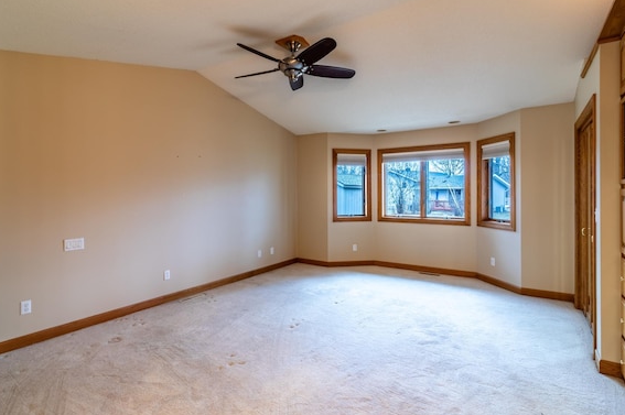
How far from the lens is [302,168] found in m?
6.41

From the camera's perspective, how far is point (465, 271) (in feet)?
17.8

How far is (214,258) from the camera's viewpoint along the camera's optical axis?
493 cm

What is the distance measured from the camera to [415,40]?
319 centimetres

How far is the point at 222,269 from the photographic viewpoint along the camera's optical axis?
16.6 ft

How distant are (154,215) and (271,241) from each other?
86.7 inches

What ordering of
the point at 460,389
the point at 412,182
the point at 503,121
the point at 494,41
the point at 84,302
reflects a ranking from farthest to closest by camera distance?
1. the point at 412,182
2. the point at 503,121
3. the point at 84,302
4. the point at 494,41
5. the point at 460,389

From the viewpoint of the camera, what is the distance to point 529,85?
371 cm

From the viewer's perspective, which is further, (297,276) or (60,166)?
(297,276)

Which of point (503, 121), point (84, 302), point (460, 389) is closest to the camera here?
point (460, 389)

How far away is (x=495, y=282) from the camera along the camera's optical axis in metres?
4.92

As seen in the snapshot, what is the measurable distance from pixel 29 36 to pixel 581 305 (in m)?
6.10

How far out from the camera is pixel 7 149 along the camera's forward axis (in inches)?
121

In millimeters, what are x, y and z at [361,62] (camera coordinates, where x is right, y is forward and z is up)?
(533, 3670, 1593)

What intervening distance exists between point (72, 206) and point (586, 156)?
5386 millimetres

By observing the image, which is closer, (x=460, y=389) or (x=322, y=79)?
(x=460, y=389)

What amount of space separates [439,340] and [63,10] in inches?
163

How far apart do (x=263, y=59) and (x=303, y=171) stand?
2.83 m

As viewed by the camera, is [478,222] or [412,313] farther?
[478,222]

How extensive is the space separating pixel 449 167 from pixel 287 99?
2901 mm

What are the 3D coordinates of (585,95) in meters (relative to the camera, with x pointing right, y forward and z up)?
(2.58, 3.13, 1.06)

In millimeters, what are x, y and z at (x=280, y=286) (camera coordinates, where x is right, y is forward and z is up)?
(-459, 4991, -1148)

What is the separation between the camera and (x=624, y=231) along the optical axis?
2351 millimetres
